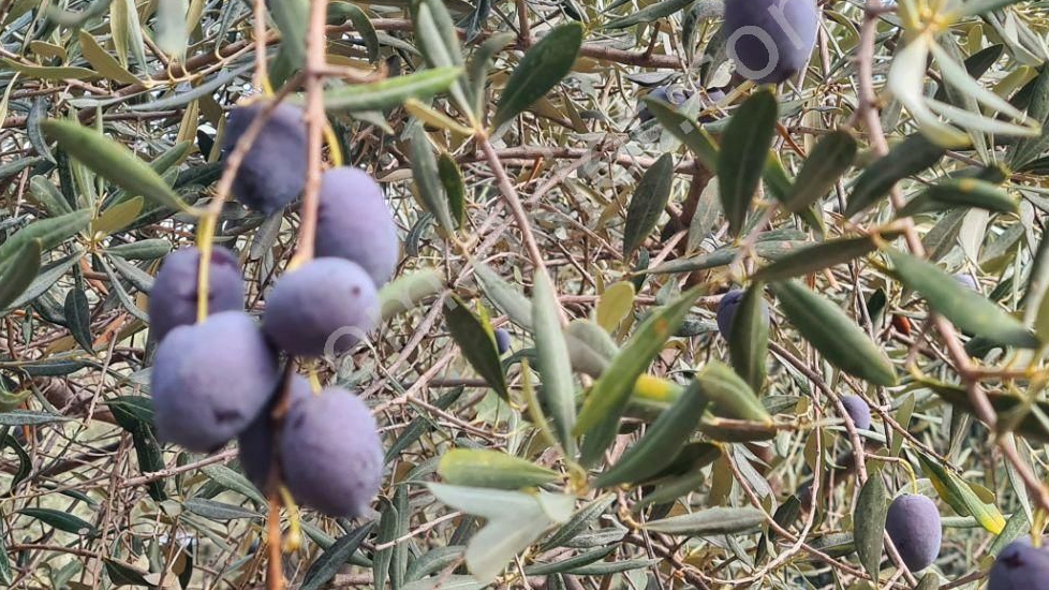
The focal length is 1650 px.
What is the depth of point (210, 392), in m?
0.22
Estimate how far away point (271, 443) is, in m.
0.23
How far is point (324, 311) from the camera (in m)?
0.22
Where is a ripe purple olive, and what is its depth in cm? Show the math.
Position in the image: (210, 381)
Edges: (168, 441), (253, 315)
Size in pixels = √((253 − 168)² + (441 − 315)²) = 152 px
Real size ≈ 2.0 cm
Distance from the camera = focal length × real size / size in pixels = 1650 × 2.0 / 152 = 21.7 cm
